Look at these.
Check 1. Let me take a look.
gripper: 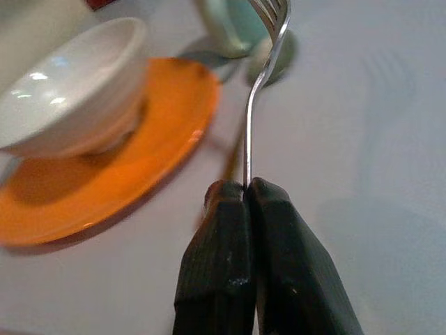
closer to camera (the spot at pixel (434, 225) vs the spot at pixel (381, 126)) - the spot at pixel (434, 225)
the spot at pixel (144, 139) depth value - 9 inches
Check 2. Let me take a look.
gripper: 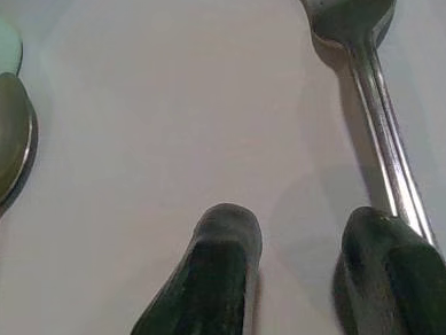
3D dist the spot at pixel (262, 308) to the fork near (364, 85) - 2 inches
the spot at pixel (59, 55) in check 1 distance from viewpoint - 11 inches
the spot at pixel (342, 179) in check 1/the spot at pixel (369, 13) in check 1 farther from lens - the spot at pixel (369, 13) in check 1
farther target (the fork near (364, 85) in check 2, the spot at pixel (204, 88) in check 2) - the spot at pixel (204, 88) in check 2
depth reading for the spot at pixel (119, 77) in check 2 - 7 inches
